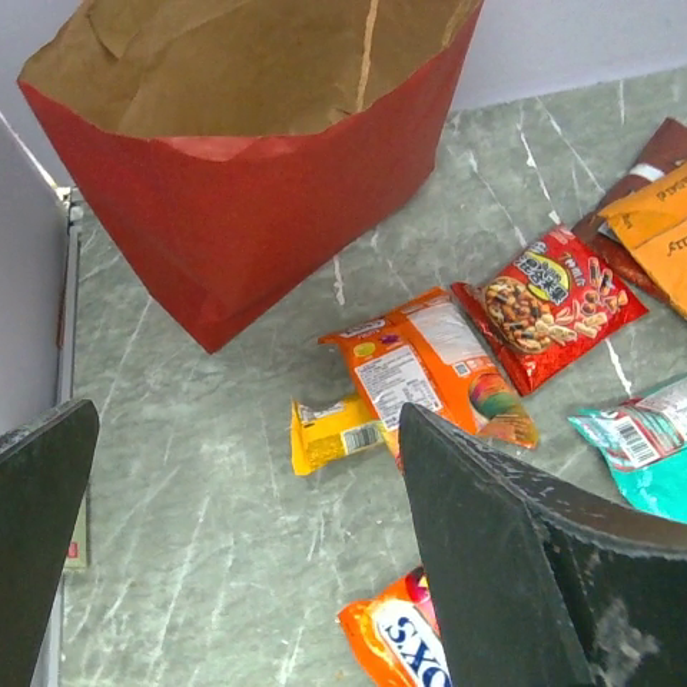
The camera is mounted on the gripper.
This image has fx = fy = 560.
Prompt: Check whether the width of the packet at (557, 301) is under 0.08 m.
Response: no

